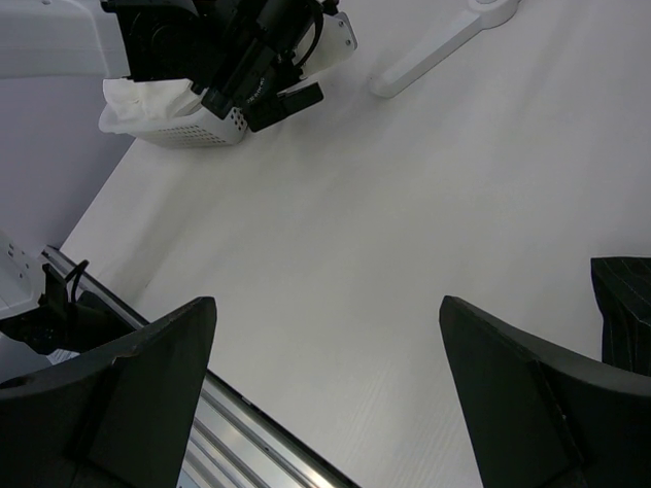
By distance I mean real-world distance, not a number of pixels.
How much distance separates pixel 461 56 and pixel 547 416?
534 millimetres

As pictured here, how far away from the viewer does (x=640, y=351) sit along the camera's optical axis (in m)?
0.281

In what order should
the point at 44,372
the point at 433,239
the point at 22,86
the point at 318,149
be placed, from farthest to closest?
the point at 22,86 → the point at 318,149 → the point at 433,239 → the point at 44,372

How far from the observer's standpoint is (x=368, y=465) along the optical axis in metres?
0.362

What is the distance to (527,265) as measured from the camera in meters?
0.372

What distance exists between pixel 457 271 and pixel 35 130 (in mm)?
752

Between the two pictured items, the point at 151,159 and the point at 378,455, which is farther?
the point at 151,159

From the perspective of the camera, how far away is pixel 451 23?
52.0cm

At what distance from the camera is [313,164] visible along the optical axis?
551mm

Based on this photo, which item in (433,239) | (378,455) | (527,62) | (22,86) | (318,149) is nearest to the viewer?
(378,455)

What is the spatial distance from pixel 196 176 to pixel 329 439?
1.499 feet

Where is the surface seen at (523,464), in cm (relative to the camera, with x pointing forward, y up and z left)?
(8.5, -4.8, -4.3)

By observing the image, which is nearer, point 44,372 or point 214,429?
point 44,372

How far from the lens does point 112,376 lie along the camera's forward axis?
0.081 meters

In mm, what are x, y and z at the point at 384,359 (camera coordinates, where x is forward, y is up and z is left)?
(396, -114, -59)

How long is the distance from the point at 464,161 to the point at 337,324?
22.9cm

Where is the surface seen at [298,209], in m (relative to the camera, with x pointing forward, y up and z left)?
(0.529, 0.045, 0.036)

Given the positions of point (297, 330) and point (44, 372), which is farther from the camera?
point (297, 330)

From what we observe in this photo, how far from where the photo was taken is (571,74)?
17.05 inches

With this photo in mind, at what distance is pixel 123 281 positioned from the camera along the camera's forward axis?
24.98 inches

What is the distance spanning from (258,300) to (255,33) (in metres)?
0.293

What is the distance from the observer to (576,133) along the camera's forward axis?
402 mm

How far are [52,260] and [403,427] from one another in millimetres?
713
